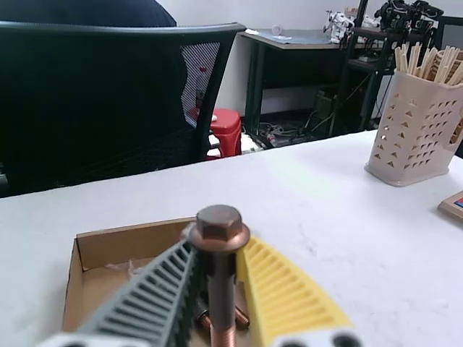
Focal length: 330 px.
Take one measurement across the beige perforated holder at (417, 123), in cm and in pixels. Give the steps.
Physical span ≈ 12.8 cm
Edges: (380, 120), (458, 144)
Span in the image = √((458 - 380)² + (144 - 120)²) = 82 px
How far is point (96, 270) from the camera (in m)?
0.33
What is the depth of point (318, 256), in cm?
36.3
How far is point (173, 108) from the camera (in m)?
0.70
